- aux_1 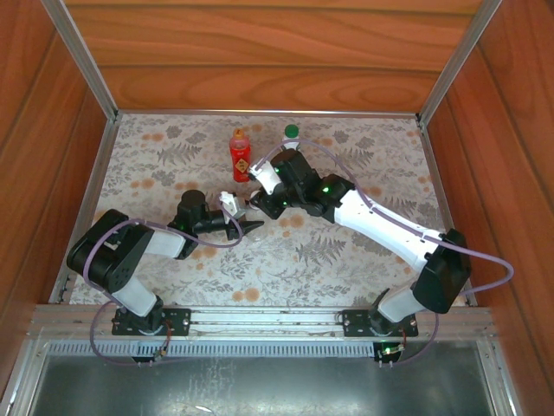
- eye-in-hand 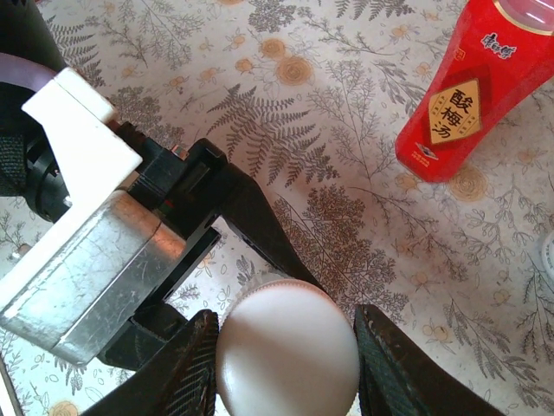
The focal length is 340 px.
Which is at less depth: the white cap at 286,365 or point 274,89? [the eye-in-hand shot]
The white cap at 286,365.
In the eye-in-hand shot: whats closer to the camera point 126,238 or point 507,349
Point 126,238.
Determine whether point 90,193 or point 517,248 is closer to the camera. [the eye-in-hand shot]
Point 90,193.
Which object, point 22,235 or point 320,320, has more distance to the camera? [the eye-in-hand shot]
Point 22,235.
